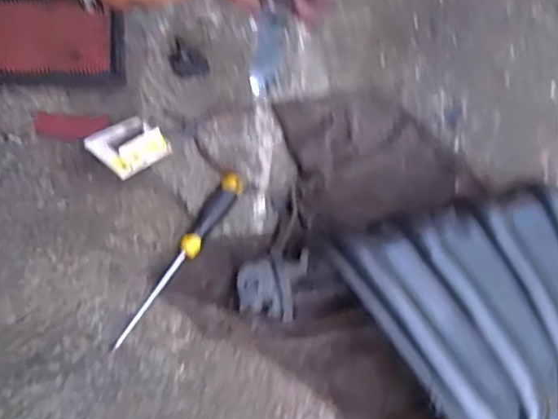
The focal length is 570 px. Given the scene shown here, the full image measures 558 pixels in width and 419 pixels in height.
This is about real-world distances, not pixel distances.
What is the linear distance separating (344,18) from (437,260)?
38.4 cm

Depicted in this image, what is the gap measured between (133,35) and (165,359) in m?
0.432

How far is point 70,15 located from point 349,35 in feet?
1.227

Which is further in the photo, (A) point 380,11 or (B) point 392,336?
(A) point 380,11

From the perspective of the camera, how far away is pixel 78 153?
72.5cm

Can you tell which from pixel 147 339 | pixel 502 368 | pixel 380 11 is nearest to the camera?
pixel 502 368

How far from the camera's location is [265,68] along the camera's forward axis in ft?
1.362

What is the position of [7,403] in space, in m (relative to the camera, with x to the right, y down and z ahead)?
(-0.295, 0.211, 0.624)

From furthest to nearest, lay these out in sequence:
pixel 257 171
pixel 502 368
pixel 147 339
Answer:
pixel 257 171 > pixel 147 339 > pixel 502 368

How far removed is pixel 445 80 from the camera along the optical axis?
82.1 centimetres

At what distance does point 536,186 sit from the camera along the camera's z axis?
0.677 m

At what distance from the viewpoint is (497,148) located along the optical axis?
2.655ft

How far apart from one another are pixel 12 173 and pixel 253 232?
30.8cm

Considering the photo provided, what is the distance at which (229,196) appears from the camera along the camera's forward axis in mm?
725

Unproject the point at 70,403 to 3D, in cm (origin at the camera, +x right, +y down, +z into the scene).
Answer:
(-23.3, 21.6, 64.0)

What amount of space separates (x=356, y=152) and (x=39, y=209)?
0.412 m

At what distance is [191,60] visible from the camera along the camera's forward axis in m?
0.746

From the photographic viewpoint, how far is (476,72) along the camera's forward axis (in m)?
0.832

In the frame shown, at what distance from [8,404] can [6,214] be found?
0.727ft

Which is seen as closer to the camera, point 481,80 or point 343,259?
point 343,259

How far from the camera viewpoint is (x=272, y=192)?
2.474 feet

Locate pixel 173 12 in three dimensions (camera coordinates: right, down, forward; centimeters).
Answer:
(-14.2, -26.4, 77.0)
